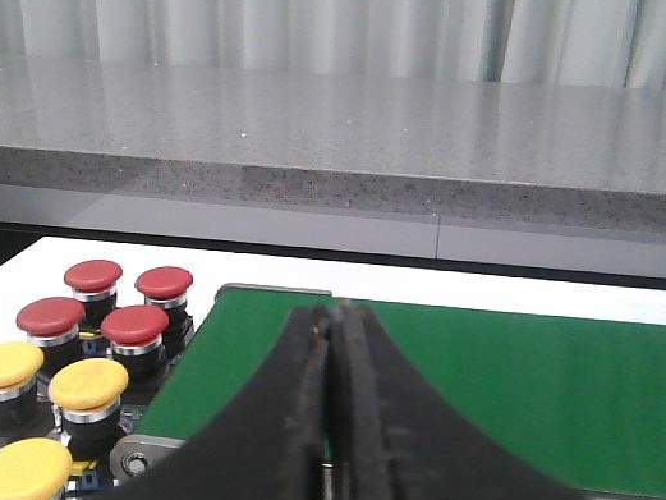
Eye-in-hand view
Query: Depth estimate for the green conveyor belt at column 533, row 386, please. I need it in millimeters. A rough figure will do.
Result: It's 343 mm away.
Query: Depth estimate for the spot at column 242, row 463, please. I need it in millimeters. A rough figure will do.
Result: It's 67 mm away.
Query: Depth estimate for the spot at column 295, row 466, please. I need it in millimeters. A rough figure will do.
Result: It's 68 mm away.
